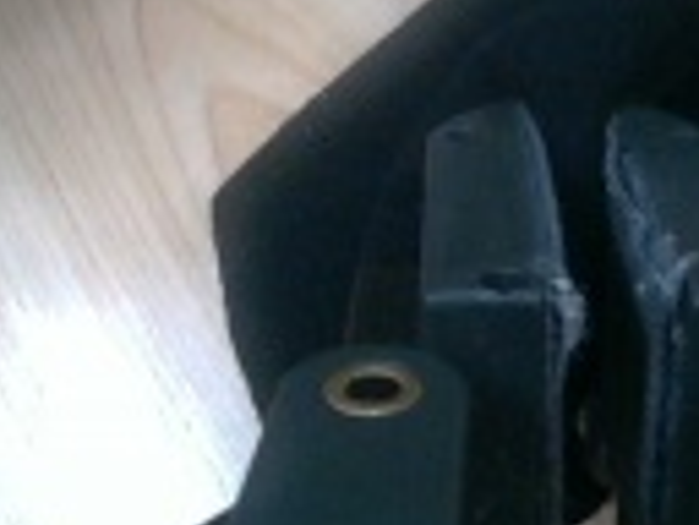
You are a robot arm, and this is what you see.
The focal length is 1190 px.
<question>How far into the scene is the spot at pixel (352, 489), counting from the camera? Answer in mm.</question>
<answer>65 mm</answer>
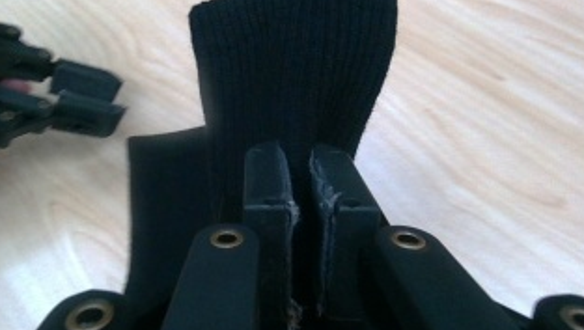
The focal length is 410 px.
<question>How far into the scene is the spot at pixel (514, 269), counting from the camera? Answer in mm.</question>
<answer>245 mm</answer>
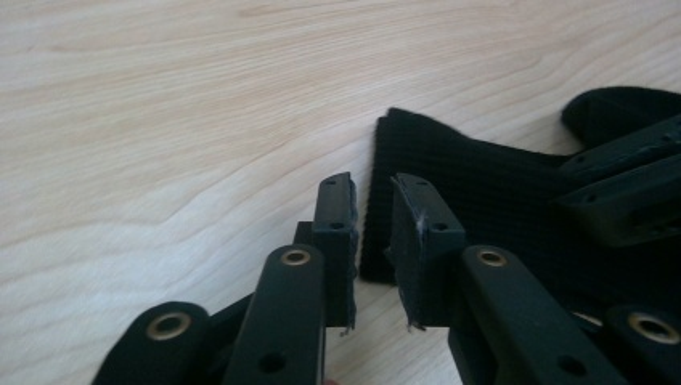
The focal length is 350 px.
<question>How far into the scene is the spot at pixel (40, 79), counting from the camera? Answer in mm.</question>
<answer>154 mm</answer>
